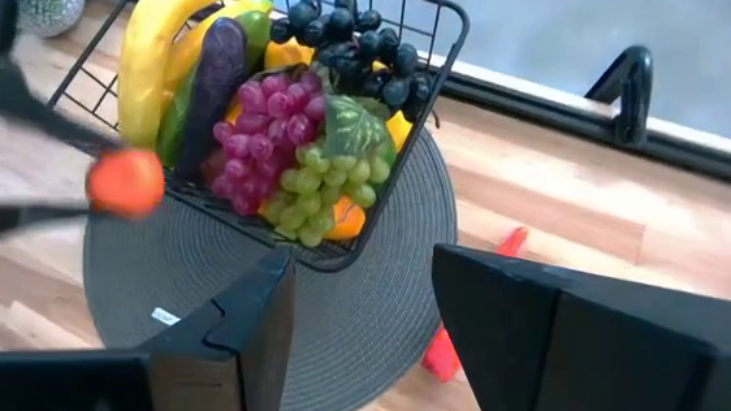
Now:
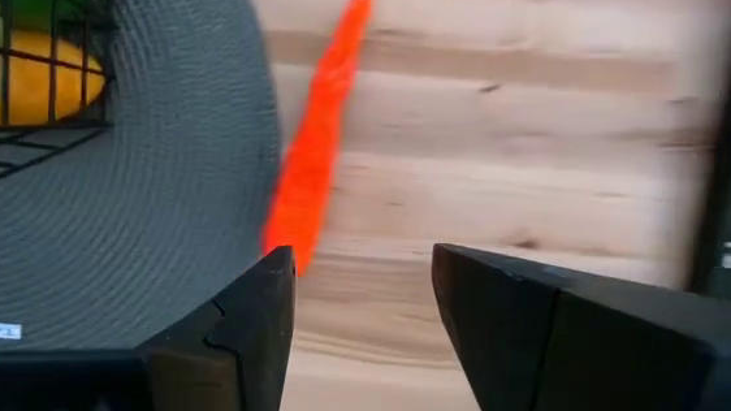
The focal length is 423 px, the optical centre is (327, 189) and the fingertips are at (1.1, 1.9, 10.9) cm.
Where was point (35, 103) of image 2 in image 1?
[344, 227]
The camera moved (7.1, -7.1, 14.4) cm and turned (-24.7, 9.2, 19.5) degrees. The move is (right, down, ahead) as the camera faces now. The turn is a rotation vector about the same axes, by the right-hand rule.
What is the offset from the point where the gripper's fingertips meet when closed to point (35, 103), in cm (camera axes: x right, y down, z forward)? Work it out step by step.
In image 1: (344, 227)
Lens distortion: small
With the camera's turn undone = (344, 227) rotated by (24.7, -9.2, -19.5) degrees = (255, 45)
Shift in x = 255 - 35 = 220 px
Pixels from centre = 255 - 327 = -72 px
Depth = (focal length * move right - pixels from centre * move ahead) / shift = (423 * 7.1 - (-72) * 14.4) / 220 = (3003.3 - (-1036.8)) / 220 = 4040.1 / 220 = 18.4 cm
Right of the camera ≈ -12.9 cm
Down from the camera ≈ -3.8 cm
From the fingertips = (right, down, depth) - fingertips = (-12.9, -3.8, 18.4) - (1.1, 1.9, 10.9) = (-14.0, -5.7, 7.5) cm
Between the fingers? no
